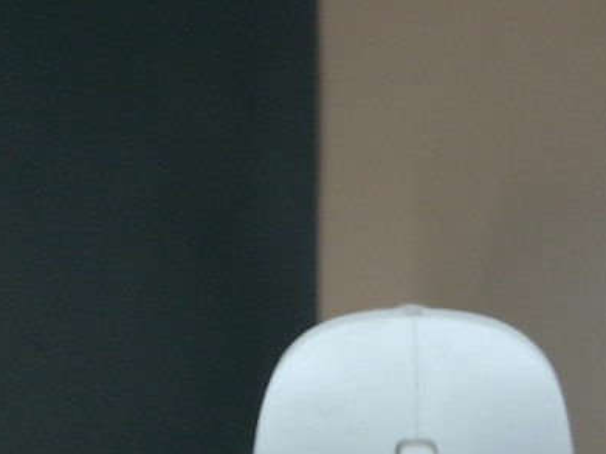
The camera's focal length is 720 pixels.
How far does the camera sit from the mouse at (414, 442)? In millimeters, please. -> 121
How far is the surface at (160, 101) to the mouse at (414, 442)? In millimeters, please. -> 124
I'd like the distance from the camera to the surface at (544, 251). In millimeters, please. -> 207
How far is the surface at (333, 254) from where the picture was taken? In millimeters, please. -> 208
Estimate the camera's range to the surface at (473, 372). In millimeters, please. -> 125
